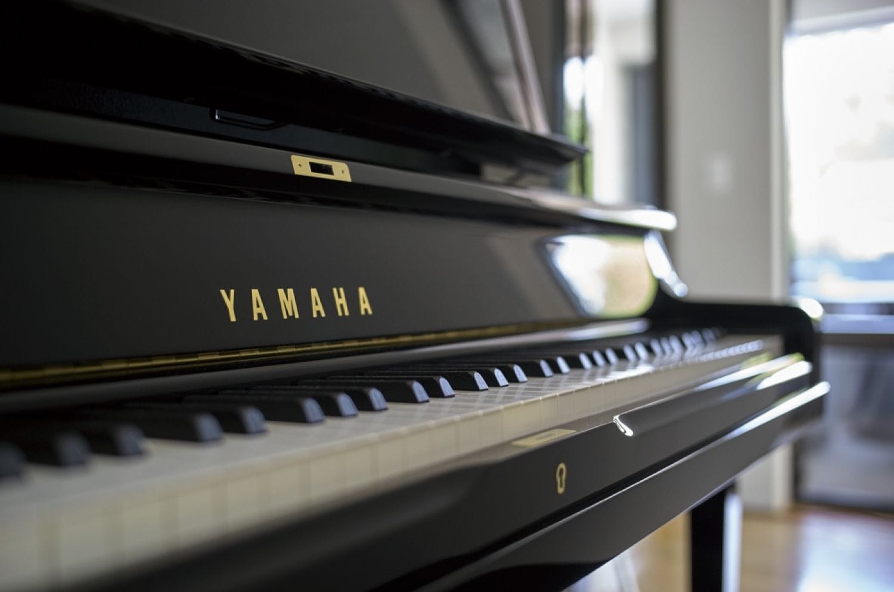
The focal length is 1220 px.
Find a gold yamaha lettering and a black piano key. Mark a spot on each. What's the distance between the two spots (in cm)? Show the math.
Gold yamaha lettering: at (294, 302), depth ~ 84.4 cm
Black piano key: at (164, 422), depth ~ 62.1 cm
Offset in the image plane ~ 7.1 cm
Depth offset = 84.4 - 62.1 = 22.3 cm
Distance = sqrt(offset in the image plane**2 + depth offset**2) = sqrt(7.1**2 + 22.3**2) = 23.4 cm
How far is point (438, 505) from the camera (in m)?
0.671
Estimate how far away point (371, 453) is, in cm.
64.0
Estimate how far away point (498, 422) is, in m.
0.736
